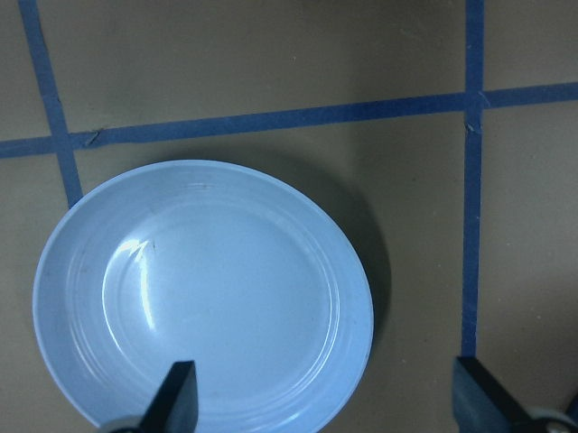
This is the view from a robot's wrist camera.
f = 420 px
- The white plate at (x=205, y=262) — depth in m? Reply in plain English.
- From where the picture was taken, the white plate is about 0.260 m away.
- Verify: TCP axis passes within 0.03 m of the white plate. Yes or no?
- No
